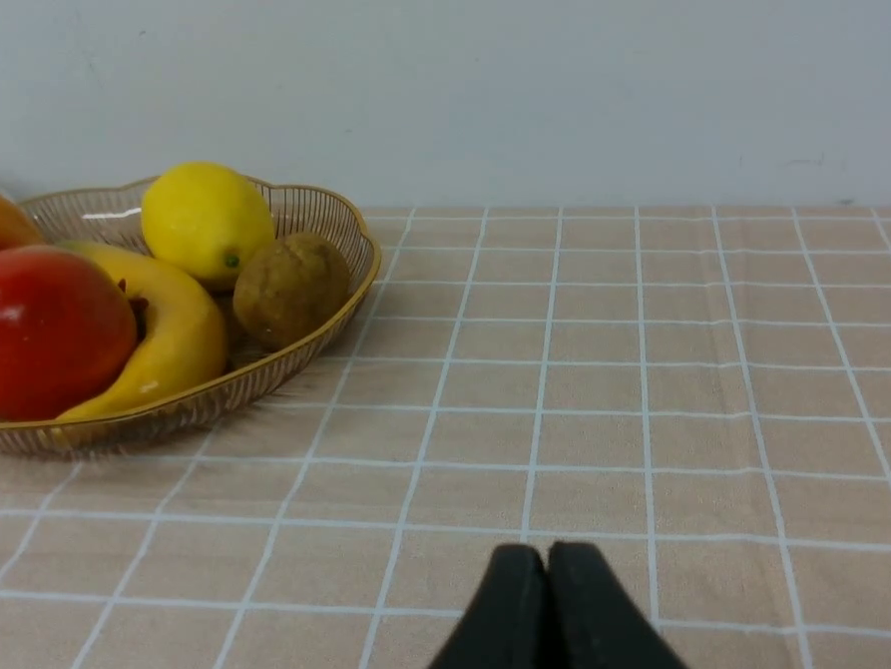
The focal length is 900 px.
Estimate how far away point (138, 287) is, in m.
0.42
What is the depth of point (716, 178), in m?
0.57
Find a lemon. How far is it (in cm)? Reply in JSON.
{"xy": [206, 211], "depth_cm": 45.6}
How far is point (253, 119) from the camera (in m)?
0.57
